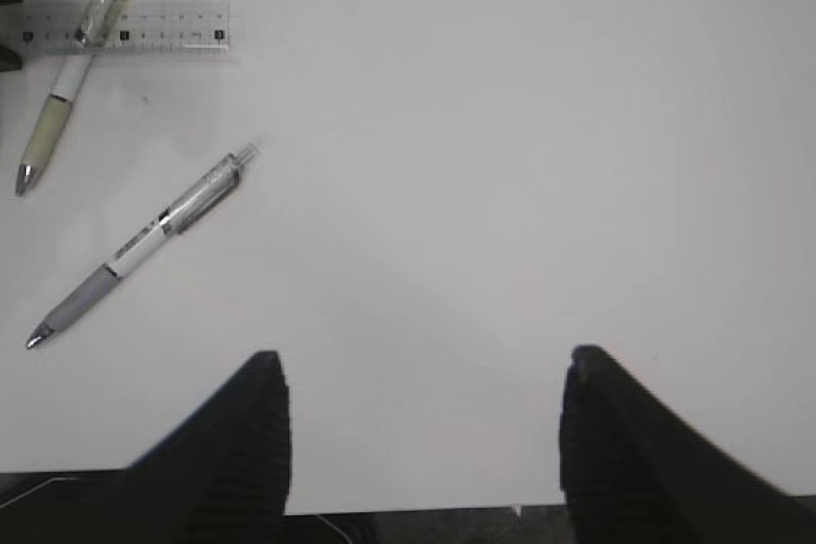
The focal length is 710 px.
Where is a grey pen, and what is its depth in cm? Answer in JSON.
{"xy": [136, 249], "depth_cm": 36.6}
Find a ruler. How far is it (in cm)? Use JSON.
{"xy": [152, 25], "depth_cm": 39.6}
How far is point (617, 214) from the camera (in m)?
0.40
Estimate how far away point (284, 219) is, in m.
0.38
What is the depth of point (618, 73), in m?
0.41
